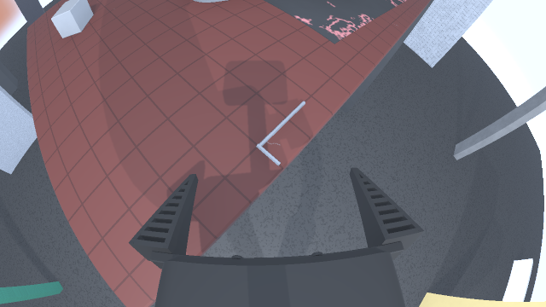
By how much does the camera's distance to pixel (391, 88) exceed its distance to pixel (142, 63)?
129.0 cm.
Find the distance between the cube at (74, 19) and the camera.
18.5 cm.
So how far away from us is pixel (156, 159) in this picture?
16.7 cm.
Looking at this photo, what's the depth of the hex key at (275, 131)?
18.9 cm.
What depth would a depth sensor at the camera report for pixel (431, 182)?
123.8 cm.
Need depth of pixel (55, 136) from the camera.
15.4 cm.
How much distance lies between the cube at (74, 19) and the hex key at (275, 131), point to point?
36.4 cm.
